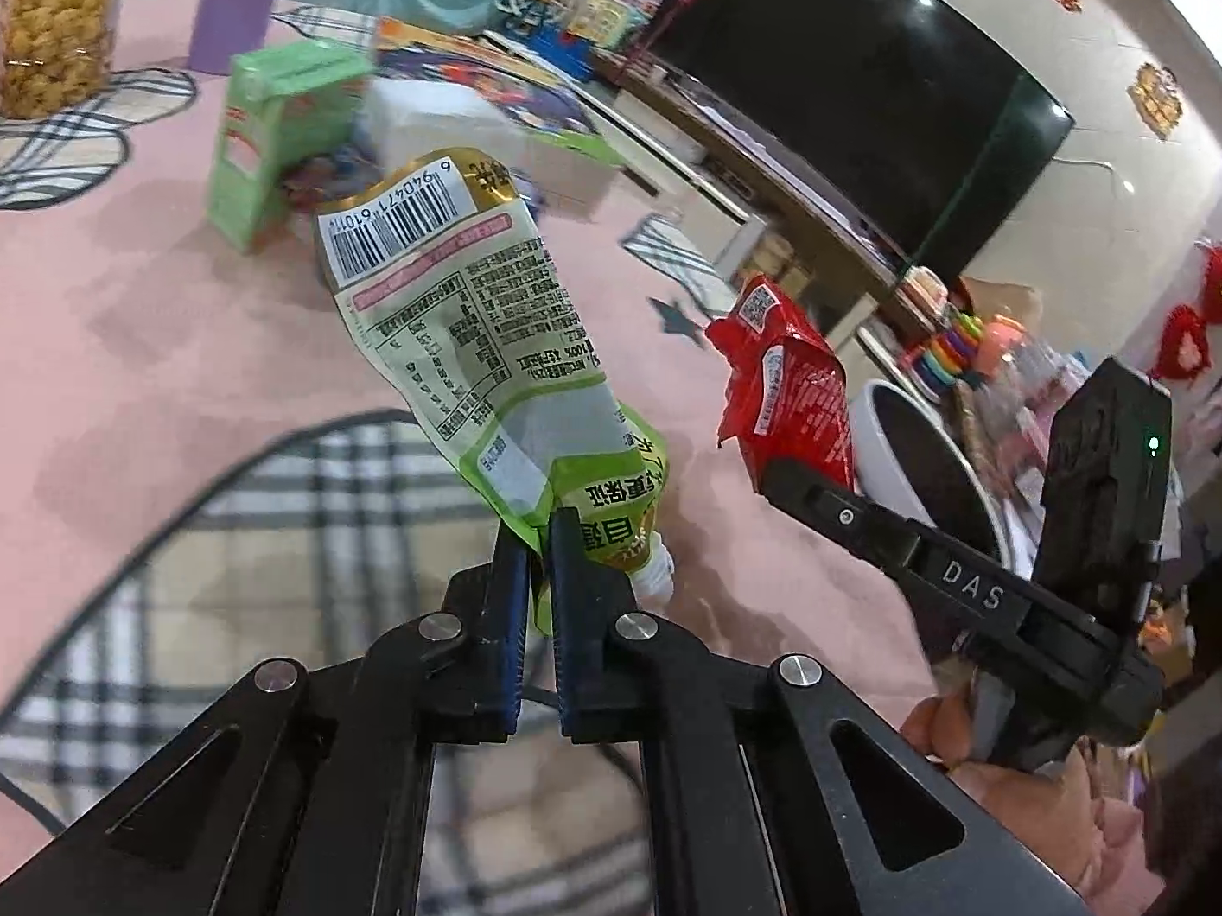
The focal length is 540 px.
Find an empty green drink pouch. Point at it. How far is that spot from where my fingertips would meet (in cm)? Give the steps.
Where the fingertips would meet: at (531, 529), depth ≈ 13.1 cm
Empty green drink pouch: at (464, 332), depth ≈ 10.3 cm
Ahead = object depth − fingertip depth = 10.3 − 13.1 = -2.8 cm
Right of the fingertips ≈ -1.3 cm
Down from the fingertips ≈ -4.6 cm
Total distance = √(ahead² + right² + down²) = √((-2.8)² + (-1.3)² + (-4.6)²) = 5.5 cm
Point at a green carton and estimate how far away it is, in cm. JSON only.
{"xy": [274, 142], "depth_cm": 15.8}
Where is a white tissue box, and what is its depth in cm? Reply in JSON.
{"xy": [455, 124], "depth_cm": 17.4}
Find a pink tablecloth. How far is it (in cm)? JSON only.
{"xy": [84, 358], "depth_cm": 13.2}
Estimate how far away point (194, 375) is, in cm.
15.2
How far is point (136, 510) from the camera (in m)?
0.117
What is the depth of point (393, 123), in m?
0.164
